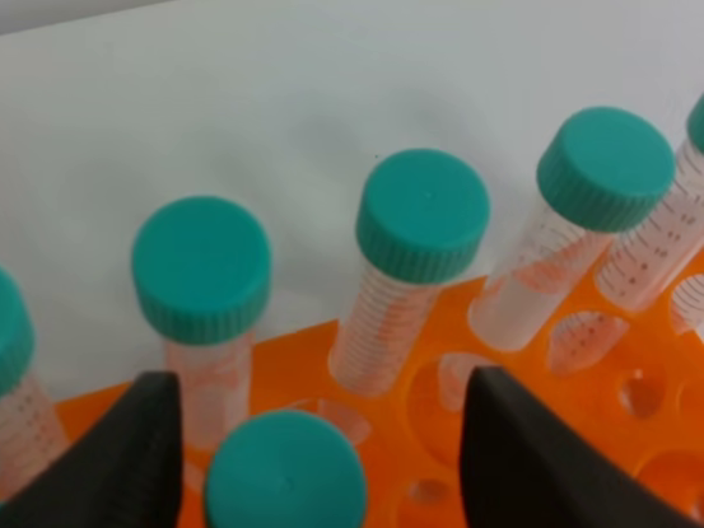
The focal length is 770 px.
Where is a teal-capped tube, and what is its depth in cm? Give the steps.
Pixel: (285, 480)
Edges: (208, 473), (364, 473)
Apparent size = 364 - 208 = 156 px
Physical size ≈ 1.9 cm
Depth = focal length × physical size / apparent size = 770 × 1.9 / 156 = 9.4 cm
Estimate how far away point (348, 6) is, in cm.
33.5
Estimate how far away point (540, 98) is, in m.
0.31
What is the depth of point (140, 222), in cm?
26.1
